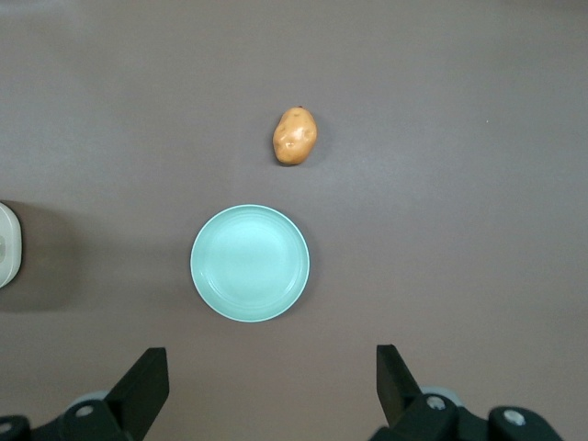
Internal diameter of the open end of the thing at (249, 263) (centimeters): 18
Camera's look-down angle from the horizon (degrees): 87
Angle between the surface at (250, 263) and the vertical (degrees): 90
